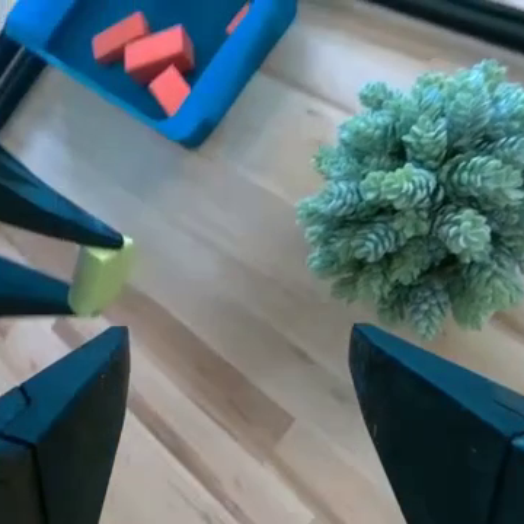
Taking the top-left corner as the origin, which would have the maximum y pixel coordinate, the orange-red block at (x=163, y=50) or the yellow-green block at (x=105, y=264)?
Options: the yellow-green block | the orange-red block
the yellow-green block
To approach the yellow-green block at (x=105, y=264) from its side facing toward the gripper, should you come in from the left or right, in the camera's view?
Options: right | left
right
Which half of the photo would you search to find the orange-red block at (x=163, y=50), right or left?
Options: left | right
left
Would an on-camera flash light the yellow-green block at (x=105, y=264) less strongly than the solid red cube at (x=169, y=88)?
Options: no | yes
no
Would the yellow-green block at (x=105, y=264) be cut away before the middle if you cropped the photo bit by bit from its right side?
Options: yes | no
no
